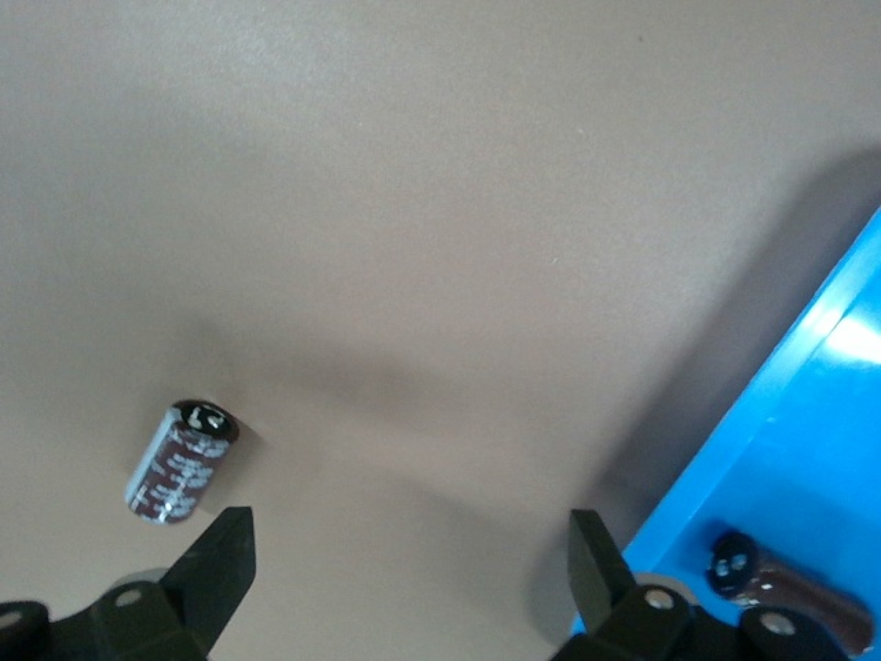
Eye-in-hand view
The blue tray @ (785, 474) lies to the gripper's right.
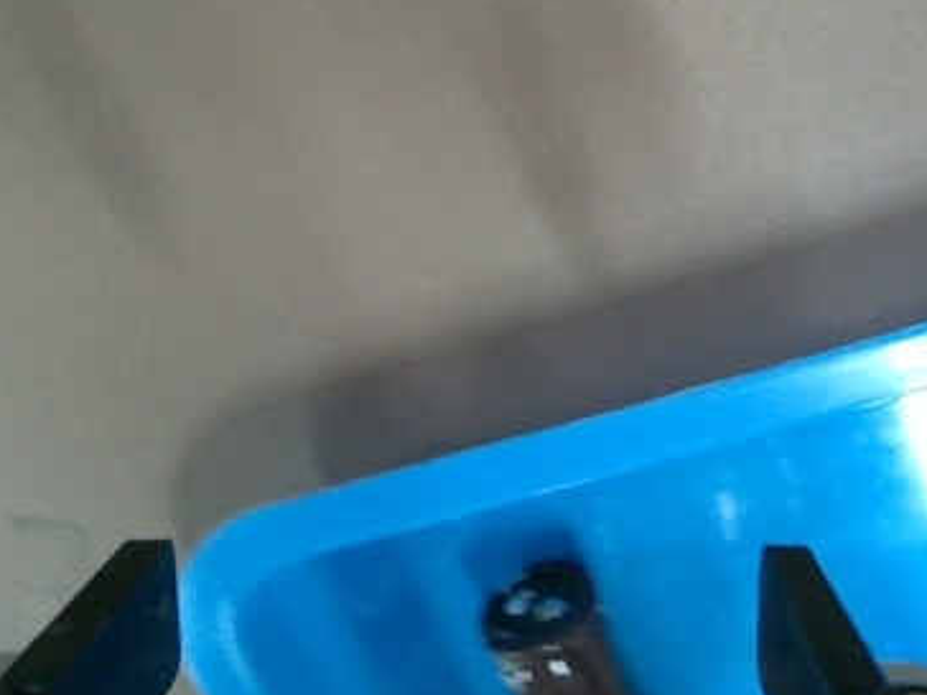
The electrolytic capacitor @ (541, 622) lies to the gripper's right.
